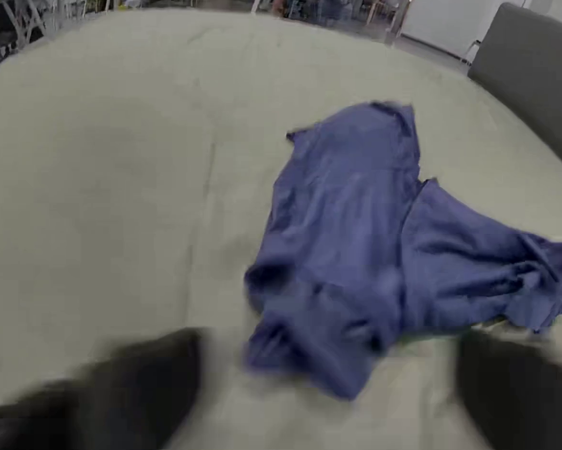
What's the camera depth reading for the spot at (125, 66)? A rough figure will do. 44cm
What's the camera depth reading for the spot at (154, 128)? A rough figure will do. 32cm
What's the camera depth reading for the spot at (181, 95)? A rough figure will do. 38cm
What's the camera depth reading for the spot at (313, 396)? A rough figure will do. 16cm
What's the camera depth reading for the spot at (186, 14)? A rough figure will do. 86cm
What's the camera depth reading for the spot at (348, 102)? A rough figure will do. 46cm
